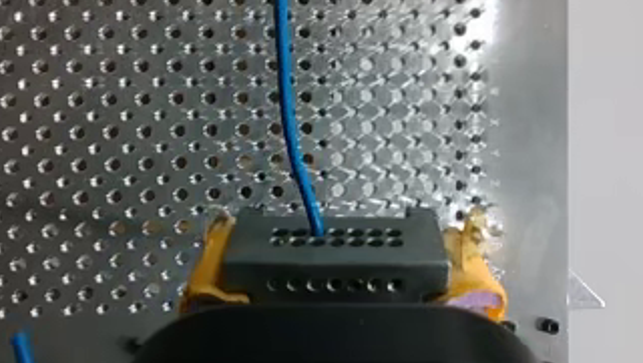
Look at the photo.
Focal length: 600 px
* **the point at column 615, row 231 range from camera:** 0.407 m.
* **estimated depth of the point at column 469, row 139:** 0.391 m.
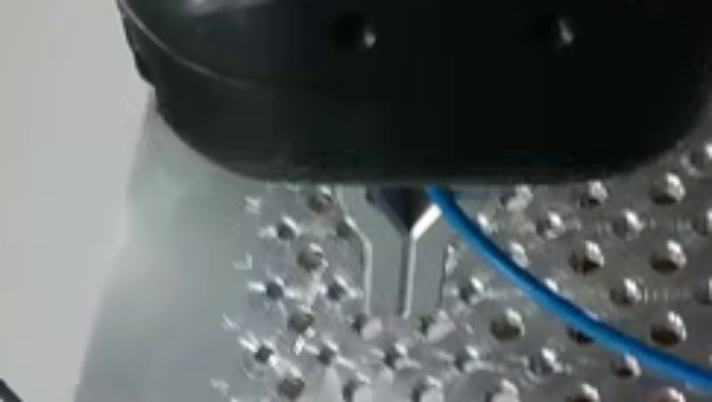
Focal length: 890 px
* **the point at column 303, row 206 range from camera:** 0.277 m.
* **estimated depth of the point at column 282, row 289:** 0.266 m.
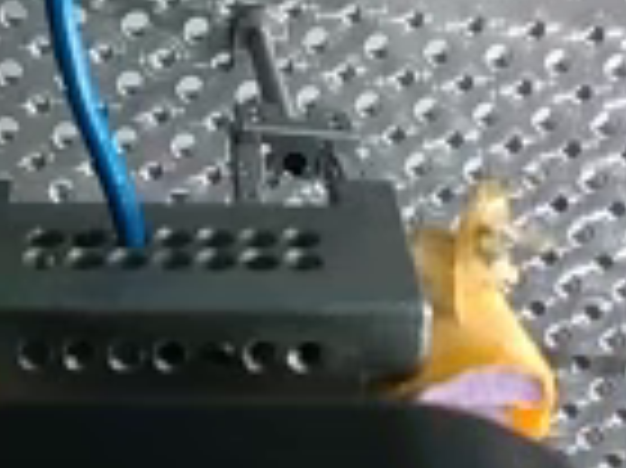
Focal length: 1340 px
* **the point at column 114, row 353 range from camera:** 0.113 m.
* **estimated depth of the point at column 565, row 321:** 0.495 m.
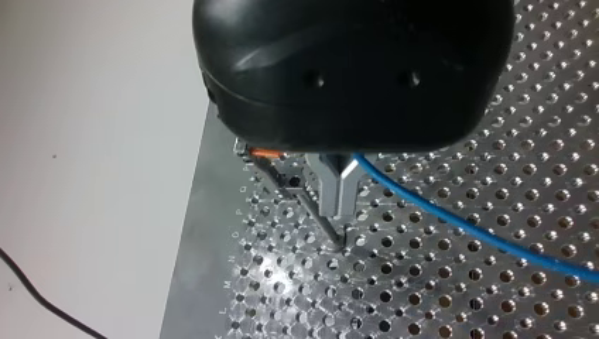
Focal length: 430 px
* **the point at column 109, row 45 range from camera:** 0.482 m.
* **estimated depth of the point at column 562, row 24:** 0.354 m.
